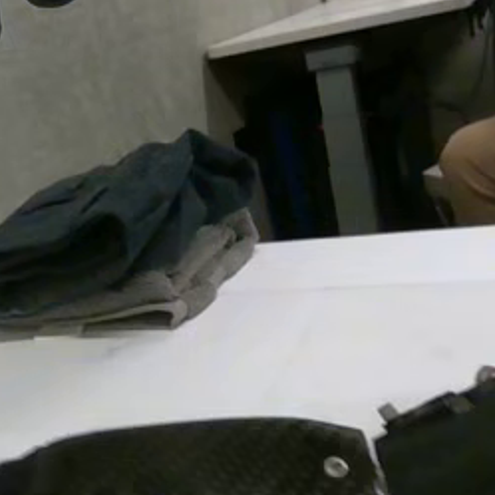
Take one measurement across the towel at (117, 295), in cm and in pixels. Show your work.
True size ≈ 23.6 cm
Edge pixels: (12, 327), (252, 255)
Size in the image = √((252 - 12)² + (327 - 255)²) = 251 px
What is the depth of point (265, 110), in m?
1.939
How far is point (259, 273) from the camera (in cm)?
72.5
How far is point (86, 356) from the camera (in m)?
0.634
